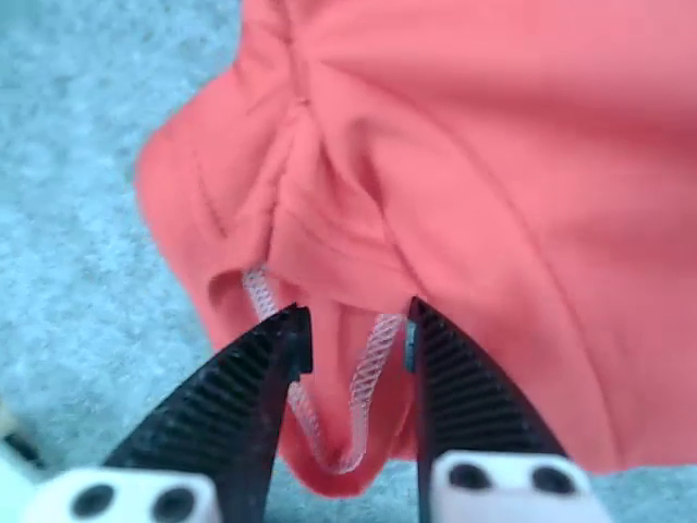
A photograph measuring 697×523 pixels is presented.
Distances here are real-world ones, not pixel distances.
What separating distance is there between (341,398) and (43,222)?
9.7 cm

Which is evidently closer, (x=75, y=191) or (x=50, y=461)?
(x=75, y=191)

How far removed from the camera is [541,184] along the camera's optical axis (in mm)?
121

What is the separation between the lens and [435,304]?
5.26 inches

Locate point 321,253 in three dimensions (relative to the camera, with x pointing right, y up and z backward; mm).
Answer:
(-5, 0, -128)

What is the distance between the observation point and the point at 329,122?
113 millimetres

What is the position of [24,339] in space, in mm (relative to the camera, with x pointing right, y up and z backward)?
(-97, -26, -151)

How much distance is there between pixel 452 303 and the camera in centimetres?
13.3

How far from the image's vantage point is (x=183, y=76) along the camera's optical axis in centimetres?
11.5

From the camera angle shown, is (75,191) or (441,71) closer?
(441,71)

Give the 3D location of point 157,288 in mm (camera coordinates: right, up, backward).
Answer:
(-53, -10, -143)

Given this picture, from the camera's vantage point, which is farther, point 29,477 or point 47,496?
point 29,477

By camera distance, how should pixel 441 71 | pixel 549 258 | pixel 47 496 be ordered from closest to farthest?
pixel 47 496 < pixel 441 71 < pixel 549 258

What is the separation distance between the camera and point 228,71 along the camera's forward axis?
0.367 ft

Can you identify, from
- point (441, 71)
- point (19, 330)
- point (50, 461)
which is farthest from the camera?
point (50, 461)

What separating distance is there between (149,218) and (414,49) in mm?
74

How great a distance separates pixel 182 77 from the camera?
4.54 inches

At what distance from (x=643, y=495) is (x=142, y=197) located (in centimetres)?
19.2

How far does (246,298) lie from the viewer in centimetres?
13.7

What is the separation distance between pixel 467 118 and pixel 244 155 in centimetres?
5.3

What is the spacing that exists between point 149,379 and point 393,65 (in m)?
0.12

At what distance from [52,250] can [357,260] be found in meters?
0.09

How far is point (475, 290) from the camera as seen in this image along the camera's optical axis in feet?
0.43
